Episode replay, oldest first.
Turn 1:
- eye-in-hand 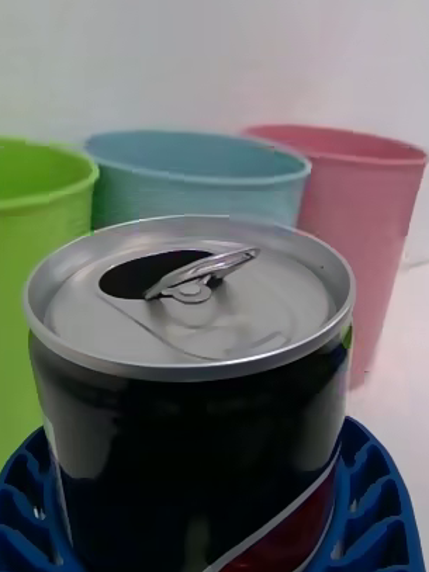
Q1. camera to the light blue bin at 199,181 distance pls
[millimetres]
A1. 323

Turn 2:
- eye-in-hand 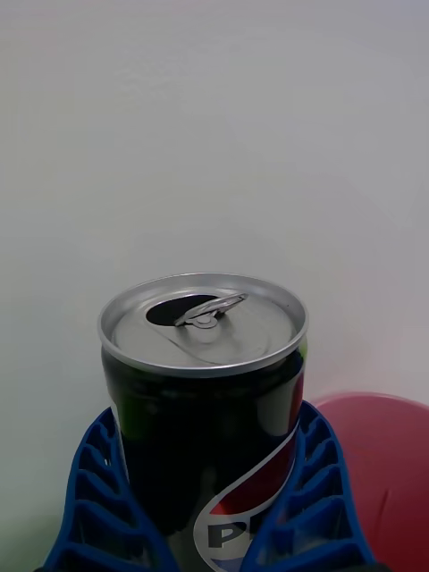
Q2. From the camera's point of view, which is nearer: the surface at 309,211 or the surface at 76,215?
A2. surface at 76,215

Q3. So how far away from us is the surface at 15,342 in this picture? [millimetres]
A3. 183

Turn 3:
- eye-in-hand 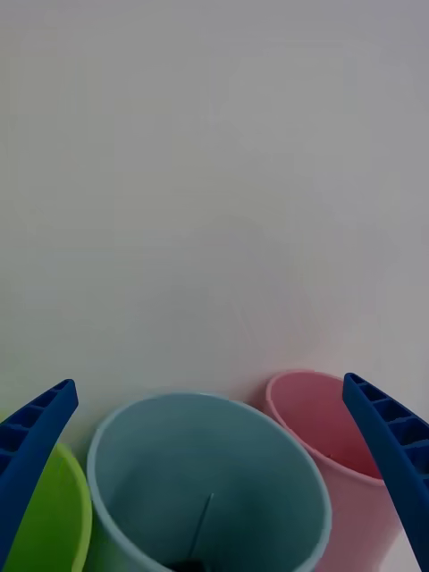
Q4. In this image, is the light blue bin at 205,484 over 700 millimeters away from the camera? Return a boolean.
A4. false

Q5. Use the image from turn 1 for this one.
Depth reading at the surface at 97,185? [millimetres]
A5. 346

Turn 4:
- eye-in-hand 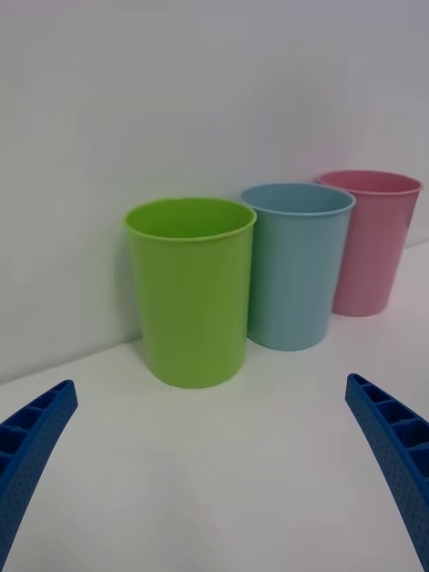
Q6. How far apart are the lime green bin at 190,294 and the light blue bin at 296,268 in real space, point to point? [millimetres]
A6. 161

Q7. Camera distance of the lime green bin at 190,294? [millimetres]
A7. 418

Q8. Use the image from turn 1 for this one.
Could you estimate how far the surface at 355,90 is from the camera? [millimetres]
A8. 605

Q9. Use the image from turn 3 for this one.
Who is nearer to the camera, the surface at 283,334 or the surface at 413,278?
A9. surface at 283,334

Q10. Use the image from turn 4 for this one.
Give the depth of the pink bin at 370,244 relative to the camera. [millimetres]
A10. 570

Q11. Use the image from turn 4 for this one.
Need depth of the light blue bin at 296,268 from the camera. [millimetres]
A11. 491

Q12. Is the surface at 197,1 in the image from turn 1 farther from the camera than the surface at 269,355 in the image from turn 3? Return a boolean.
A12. true

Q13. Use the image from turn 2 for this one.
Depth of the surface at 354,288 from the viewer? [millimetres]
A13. 280

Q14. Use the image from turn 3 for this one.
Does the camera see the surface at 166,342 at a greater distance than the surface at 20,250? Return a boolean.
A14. true

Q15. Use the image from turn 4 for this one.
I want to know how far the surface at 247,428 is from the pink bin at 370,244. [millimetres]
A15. 346

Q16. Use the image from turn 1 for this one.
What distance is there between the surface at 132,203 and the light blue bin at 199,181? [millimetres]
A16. 45

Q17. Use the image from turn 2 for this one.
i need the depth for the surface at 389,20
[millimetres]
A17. 205

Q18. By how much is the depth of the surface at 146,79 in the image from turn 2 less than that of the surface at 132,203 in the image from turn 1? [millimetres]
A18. 174

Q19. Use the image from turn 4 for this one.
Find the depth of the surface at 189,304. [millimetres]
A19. 425

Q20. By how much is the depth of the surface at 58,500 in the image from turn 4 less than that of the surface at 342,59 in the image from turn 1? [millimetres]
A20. 211

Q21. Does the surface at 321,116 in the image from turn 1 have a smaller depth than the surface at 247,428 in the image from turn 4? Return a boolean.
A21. false

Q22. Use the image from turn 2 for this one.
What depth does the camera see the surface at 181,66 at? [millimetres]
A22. 168

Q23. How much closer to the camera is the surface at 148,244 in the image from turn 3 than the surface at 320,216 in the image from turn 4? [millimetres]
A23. 192

